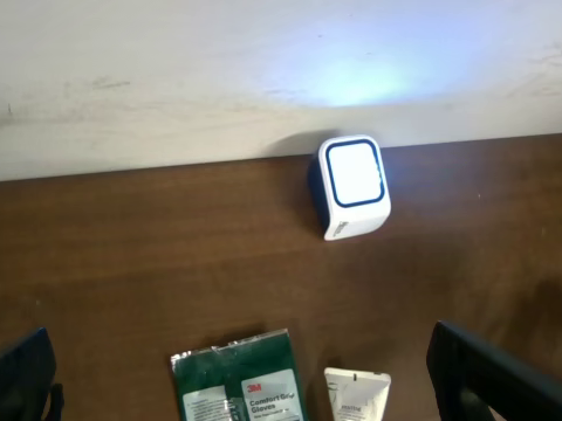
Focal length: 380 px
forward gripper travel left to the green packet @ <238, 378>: 23.8 cm
